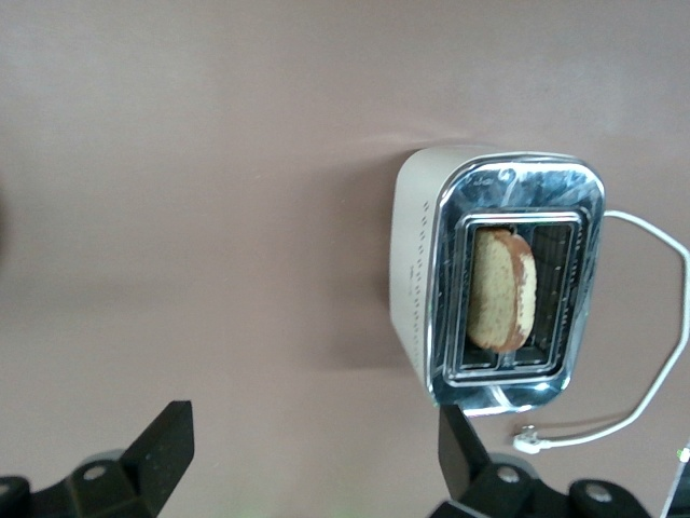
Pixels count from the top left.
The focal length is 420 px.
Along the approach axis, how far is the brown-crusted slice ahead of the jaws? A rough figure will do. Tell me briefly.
About 19 centimeters.
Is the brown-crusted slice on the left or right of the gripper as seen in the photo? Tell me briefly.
Hmm, right.
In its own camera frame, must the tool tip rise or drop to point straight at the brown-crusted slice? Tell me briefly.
Shift up.
